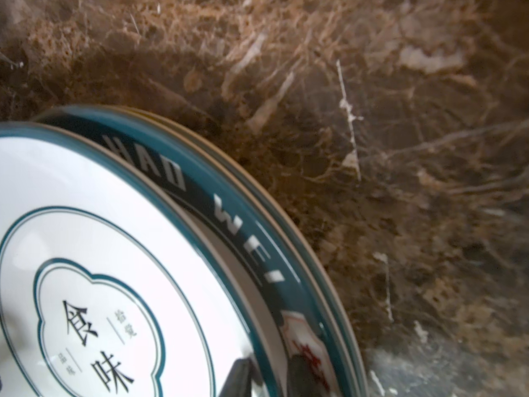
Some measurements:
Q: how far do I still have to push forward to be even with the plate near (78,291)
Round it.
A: Approximately 0.04 m.
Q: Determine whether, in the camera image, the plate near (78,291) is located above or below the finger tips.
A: In the camera image, the plate near (78,291) is above the finger tips.
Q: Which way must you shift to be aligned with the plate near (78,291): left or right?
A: Left, as far as I can tell.
